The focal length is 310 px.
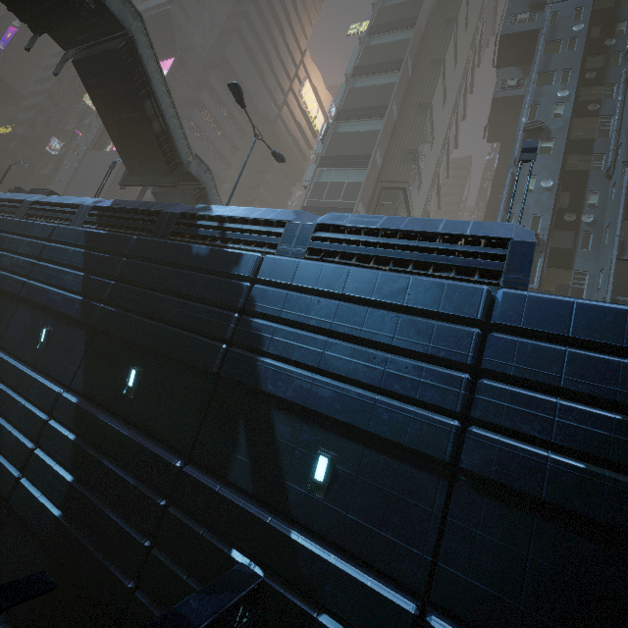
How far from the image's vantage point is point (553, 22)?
24219mm

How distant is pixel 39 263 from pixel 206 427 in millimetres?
12183

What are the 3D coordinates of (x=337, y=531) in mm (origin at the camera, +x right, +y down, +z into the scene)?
(464, 4375, 6320)

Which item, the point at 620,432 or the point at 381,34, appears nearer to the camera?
the point at 620,432

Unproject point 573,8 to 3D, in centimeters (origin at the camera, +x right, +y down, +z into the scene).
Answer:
(1966, -2315, 2378)

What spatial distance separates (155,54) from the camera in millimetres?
15523

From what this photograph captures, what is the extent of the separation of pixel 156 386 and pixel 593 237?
25598mm

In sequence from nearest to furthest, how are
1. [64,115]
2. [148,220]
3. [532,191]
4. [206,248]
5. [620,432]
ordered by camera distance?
[620,432] → [206,248] → [148,220] → [532,191] → [64,115]

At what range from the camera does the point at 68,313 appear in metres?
11.9

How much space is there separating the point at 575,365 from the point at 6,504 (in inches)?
640

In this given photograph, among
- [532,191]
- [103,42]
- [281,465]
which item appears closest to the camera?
[281,465]

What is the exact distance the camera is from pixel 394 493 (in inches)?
242

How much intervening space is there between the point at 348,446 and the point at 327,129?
34418mm

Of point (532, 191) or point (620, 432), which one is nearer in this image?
point (620, 432)

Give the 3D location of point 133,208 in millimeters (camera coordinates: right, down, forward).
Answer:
(-7701, -4512, 13430)

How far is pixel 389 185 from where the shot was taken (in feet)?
104

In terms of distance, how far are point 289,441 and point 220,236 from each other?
7076mm

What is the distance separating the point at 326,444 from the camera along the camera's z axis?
273 inches

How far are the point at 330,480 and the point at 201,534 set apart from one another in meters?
3.30

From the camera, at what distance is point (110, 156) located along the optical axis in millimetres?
38375

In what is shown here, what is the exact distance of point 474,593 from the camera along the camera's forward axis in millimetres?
5246

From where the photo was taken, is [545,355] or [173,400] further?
[173,400]

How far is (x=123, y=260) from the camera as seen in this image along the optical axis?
1172cm
